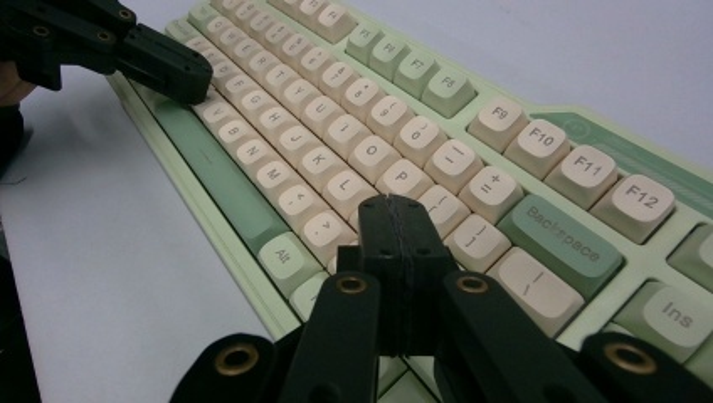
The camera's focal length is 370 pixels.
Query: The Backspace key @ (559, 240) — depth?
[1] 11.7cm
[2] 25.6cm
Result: [1]
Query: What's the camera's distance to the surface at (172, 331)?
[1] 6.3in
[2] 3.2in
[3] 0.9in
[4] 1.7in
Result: [1]
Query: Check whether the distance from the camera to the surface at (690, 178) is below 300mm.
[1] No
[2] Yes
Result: [2]
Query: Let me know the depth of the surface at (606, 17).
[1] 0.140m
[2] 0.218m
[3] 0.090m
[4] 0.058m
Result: [2]
